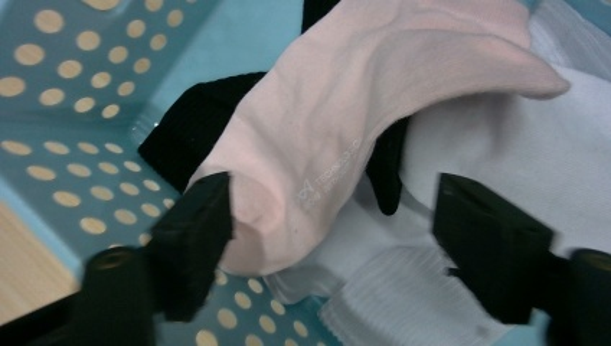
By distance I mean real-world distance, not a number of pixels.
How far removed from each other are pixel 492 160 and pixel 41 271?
270 mm

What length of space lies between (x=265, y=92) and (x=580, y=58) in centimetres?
13.9

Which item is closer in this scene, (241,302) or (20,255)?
(241,302)

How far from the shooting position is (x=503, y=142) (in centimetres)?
12.2

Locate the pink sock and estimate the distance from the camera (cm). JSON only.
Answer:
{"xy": [339, 136], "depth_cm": 11.7}

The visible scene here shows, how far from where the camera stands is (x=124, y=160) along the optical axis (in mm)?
162

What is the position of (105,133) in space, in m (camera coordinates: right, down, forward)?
(-0.108, -0.021, 0.169)

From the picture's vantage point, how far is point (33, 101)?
0.130 metres

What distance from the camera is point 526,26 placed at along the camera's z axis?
122 mm

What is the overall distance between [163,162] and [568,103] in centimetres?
19.2

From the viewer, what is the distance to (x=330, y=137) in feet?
0.397

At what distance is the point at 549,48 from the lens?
0.134m

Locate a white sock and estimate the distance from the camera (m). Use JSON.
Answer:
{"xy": [503, 166], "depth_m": 0.123}

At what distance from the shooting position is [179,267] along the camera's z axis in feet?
0.210

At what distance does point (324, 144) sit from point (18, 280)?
0.232m

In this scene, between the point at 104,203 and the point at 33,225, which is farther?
the point at 104,203

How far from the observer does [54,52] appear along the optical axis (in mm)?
124

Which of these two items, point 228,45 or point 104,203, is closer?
point 104,203

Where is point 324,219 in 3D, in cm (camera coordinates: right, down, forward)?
(0.8, 1.9, 12.7)
